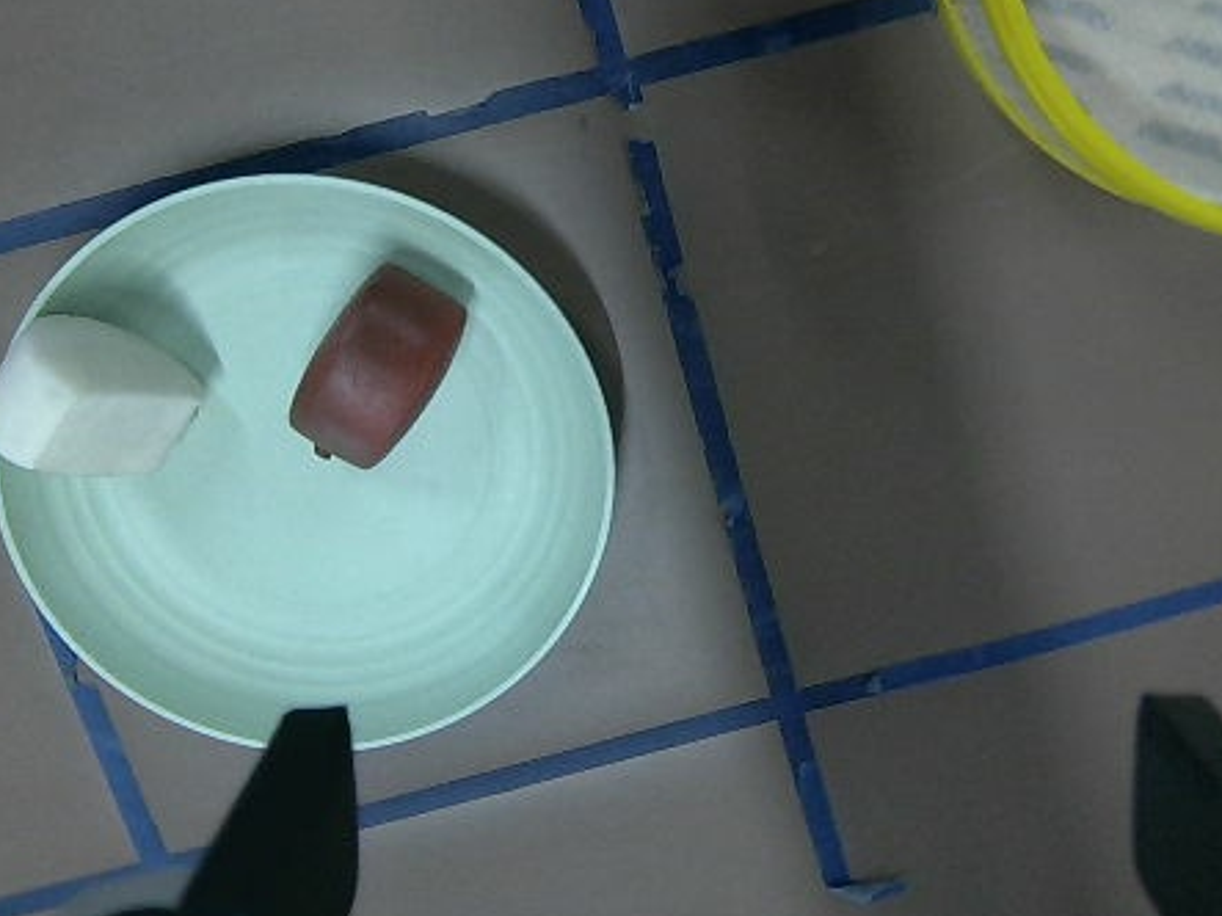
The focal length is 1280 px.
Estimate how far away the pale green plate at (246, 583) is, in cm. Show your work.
Physical size: about 19.4 cm
Edge pixels: (245, 740), (370, 189)
Size in pixels = sqrt((370 - 245)^2 + (740 - 189)^2) = 565 px
Depth = focal length * physical size / size in pixels = 1280 * 19.4 / 565 = 44.0 cm
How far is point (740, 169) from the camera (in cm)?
42.3
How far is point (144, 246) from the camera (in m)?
0.405
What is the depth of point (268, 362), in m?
0.426
